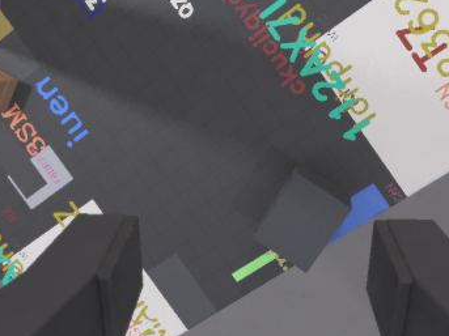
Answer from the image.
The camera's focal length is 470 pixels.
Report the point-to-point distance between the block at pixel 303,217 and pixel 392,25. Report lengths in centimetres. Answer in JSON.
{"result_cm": 14.5}
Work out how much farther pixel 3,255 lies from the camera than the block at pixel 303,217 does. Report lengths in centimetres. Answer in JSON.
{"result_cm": 9.7}
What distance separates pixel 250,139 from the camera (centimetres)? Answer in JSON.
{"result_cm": 34.7}
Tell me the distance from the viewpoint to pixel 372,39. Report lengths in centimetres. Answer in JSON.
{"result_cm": 31.1}
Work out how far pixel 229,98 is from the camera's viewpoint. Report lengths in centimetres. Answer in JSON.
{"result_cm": 34.3}
